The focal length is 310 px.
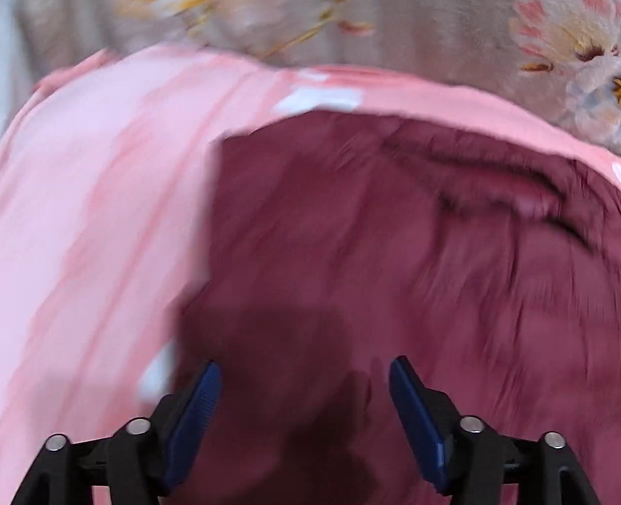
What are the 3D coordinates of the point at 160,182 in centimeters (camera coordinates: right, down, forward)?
(-12.3, -6.1, 23.0)

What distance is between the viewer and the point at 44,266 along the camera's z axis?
185 mm

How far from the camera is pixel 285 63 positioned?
0.40m

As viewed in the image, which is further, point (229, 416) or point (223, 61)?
point (223, 61)

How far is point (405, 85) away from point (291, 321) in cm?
38.0

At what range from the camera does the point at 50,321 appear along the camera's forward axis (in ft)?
0.53

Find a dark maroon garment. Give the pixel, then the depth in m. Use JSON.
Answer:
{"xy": [403, 276], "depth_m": 0.172}

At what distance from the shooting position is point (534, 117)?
1.161 ft

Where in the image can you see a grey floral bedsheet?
[403, 13]

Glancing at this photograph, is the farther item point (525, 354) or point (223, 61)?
point (223, 61)

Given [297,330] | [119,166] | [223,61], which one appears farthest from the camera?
[223,61]

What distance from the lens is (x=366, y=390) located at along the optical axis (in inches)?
5.25

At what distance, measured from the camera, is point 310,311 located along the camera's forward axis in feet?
0.51

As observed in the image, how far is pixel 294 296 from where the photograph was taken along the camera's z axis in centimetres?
16.0

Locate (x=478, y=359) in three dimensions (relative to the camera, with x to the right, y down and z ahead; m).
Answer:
(0.092, 0.056, 0.143)

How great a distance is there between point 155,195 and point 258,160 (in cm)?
8.7

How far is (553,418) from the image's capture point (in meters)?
0.12

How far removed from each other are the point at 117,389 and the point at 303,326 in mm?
115

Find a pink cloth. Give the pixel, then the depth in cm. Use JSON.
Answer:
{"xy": [80, 252], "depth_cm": 19.5}

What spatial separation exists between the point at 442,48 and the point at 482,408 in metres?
0.41
